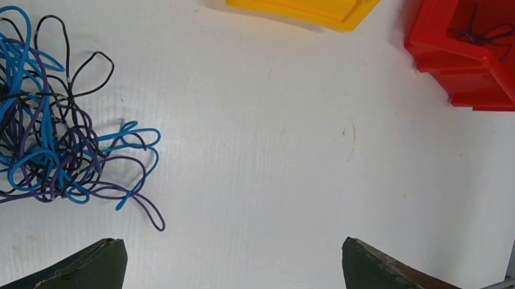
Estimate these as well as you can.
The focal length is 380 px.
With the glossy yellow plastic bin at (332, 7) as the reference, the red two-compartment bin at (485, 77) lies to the right in the picture.
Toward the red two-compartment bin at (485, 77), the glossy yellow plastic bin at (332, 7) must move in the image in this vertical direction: down.
